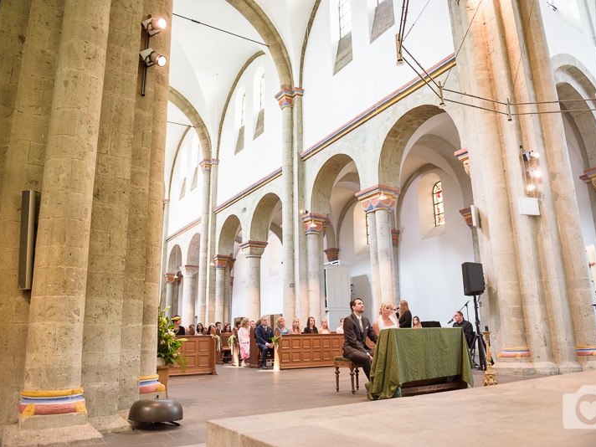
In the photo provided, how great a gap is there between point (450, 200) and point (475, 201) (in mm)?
7114

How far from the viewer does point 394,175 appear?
41.2 ft

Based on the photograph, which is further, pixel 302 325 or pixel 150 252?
pixel 302 325

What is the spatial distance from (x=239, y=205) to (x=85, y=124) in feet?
50.1

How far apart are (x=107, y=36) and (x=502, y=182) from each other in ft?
23.4

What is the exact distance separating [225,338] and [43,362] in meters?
11.5

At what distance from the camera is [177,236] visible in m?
26.3

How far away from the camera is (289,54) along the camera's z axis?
54.2 feet

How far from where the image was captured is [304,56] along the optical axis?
16.4 meters

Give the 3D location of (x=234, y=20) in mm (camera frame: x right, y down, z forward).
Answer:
(-2434, -7806, 17626)

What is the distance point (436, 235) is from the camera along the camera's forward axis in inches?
642

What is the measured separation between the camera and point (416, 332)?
18.0 feet

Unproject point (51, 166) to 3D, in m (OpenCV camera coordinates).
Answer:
(-2.23, -0.52, 4.12)

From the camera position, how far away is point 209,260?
67.9ft

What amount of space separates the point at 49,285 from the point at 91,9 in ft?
8.89

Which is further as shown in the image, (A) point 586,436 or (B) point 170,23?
(B) point 170,23

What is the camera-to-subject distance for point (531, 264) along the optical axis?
816 cm

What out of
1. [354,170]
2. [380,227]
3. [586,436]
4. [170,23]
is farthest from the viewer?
[354,170]

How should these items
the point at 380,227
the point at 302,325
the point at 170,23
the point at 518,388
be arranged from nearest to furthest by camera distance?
the point at 518,388
the point at 170,23
the point at 380,227
the point at 302,325

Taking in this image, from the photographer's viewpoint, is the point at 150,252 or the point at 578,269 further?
the point at 578,269

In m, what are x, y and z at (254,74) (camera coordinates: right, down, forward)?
(-1.84, -6.35, 19.48)

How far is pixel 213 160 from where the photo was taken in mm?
22027

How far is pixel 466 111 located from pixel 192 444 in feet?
27.5
